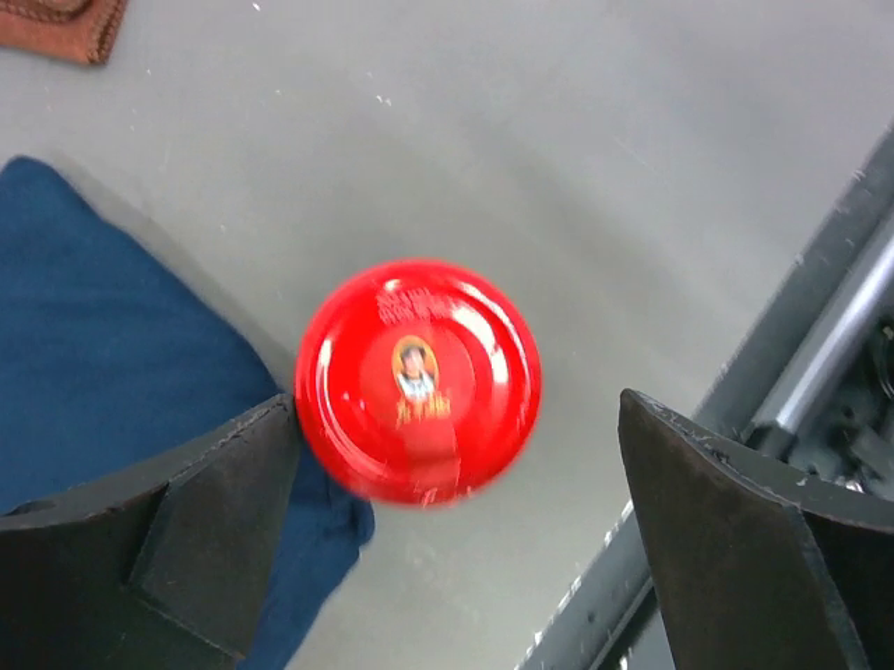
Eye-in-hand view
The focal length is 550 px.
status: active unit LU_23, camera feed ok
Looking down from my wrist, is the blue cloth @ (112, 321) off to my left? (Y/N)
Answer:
Y
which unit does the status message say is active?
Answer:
LU_23
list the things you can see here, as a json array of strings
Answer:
["round red lid", "dark blue cloth", "brown item with stitched edges", "grey surface", "metal bar", "black gripper fingers"]
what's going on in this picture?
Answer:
a gripper is positioned above a grey surface with a round red-lidded container, next to a dark blue cloth and a bit of something brown in the corner.
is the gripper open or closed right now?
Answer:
it's open
